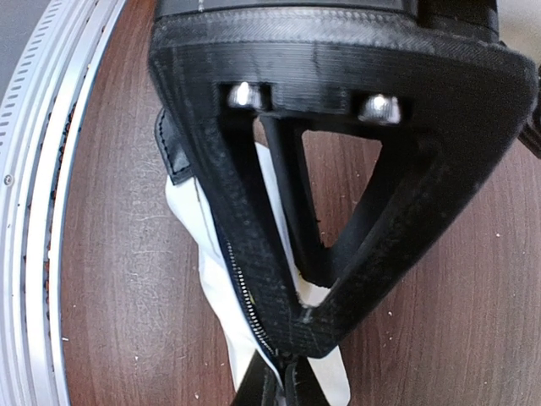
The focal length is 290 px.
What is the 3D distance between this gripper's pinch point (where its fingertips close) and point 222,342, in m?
0.120

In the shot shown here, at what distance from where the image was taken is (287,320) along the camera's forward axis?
6.7 cm

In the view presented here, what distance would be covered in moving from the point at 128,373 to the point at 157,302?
69 millimetres

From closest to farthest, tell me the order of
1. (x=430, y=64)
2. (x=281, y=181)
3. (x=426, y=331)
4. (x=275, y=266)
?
(x=430, y=64) → (x=275, y=266) → (x=281, y=181) → (x=426, y=331)

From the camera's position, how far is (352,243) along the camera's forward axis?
95 millimetres

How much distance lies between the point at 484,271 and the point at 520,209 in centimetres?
9.8

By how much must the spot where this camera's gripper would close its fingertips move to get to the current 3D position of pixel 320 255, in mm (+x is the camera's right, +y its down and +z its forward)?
(15, -34, 12)

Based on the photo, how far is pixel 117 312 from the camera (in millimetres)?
188

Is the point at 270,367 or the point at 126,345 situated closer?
the point at 270,367

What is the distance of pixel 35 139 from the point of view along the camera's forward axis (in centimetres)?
20.5

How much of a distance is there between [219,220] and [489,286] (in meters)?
0.292

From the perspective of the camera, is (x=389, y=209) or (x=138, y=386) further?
(x=138, y=386)

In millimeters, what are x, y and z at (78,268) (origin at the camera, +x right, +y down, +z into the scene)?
(-159, 55, 191)

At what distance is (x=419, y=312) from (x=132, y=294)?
0.770 ft

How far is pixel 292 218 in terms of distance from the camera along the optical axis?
10.2 cm

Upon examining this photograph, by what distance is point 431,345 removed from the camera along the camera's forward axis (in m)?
0.207

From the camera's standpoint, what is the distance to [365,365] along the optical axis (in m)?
0.199

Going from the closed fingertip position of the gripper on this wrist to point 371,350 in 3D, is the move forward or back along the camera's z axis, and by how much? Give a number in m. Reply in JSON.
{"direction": "forward", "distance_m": 0.110}

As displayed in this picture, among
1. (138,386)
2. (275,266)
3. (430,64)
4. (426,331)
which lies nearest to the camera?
(430,64)

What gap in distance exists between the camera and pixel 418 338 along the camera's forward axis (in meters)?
0.207

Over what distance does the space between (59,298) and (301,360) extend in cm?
21.9

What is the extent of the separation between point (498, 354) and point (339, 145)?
0.920 feet

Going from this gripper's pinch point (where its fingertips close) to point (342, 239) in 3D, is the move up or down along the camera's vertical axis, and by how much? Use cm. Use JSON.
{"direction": "up", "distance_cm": 4.1}

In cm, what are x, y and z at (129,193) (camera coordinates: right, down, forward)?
(-11.5, -0.6, 20.8)

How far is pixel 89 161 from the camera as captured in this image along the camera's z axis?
209 mm

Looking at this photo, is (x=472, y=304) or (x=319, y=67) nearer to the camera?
(x=319, y=67)

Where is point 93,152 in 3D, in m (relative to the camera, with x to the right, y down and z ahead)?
(-0.156, -0.042, 0.211)
